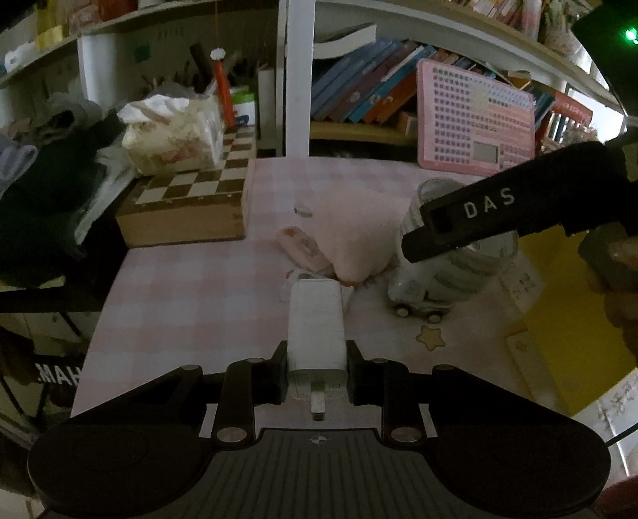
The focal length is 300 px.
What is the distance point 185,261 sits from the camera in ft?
0.922

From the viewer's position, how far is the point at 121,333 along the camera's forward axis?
0.212 meters

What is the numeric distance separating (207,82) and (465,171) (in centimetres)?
54.2

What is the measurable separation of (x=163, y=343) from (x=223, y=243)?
0.130 meters

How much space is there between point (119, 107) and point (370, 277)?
0.636 m

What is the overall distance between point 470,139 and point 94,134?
64.6 centimetres

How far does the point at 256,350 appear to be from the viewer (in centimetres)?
21.7

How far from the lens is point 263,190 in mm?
390

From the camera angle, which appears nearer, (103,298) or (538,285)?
(538,285)

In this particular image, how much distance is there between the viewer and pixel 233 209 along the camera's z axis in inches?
11.12

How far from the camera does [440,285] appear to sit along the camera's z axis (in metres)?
0.184

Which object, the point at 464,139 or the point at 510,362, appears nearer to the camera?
the point at 510,362

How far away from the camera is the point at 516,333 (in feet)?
0.783

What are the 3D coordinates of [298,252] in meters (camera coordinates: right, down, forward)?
(-0.021, -0.022, 0.278)

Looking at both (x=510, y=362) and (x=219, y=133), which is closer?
(x=510, y=362)

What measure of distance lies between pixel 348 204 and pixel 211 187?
15.2cm

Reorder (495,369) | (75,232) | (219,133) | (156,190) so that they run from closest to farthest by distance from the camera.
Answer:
1. (495,369)
2. (75,232)
3. (156,190)
4. (219,133)

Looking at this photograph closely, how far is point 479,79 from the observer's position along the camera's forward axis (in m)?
0.438

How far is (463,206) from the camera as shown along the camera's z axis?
99mm

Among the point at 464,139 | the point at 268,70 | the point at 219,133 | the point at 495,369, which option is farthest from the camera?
the point at 464,139

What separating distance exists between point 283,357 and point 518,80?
781mm

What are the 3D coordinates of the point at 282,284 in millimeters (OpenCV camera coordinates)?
(-34, 7, 265)

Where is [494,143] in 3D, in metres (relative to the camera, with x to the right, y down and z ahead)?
(0.352, -0.268, 0.489)
